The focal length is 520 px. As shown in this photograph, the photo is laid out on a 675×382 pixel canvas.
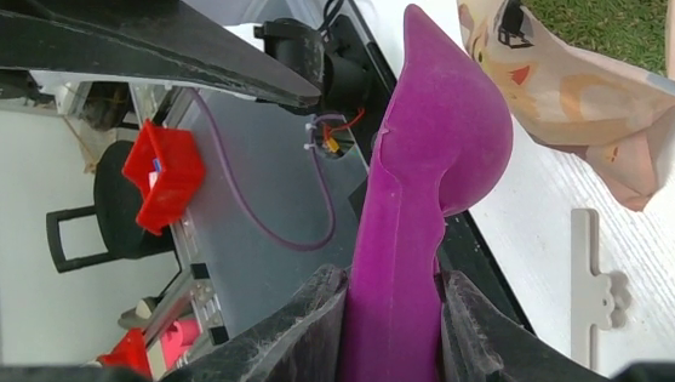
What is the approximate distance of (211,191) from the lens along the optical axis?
0.934 m

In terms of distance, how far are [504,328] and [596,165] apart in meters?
0.354

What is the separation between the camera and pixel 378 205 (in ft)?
0.472

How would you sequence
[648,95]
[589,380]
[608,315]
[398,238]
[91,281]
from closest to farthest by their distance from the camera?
1. [589,380]
2. [398,238]
3. [648,95]
4. [608,315]
5. [91,281]

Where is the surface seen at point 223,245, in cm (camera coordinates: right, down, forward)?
(-18.5, 9.1, 89.5)

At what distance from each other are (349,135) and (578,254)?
32.5cm

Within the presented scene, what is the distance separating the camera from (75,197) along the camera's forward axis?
2.706m

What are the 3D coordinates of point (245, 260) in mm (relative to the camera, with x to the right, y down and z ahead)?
(-142, 110, 844)

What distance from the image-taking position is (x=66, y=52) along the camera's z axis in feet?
0.562

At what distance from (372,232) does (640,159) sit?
0.321m

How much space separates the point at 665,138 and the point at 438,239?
335 millimetres

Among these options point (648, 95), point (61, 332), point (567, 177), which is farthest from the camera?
point (61, 332)

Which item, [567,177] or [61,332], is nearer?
[567,177]

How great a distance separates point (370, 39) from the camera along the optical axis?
2.096 ft

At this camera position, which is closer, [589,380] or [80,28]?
[589,380]

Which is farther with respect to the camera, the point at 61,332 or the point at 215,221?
the point at 61,332

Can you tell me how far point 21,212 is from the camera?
8.361 feet

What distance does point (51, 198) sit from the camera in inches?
104.44

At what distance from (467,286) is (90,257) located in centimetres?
147.3

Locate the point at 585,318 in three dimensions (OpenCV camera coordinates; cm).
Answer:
(20.9, 10.7, 41.3)

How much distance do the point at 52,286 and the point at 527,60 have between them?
252.6 centimetres

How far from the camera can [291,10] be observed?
76.6 cm

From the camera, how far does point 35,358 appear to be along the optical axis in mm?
2202
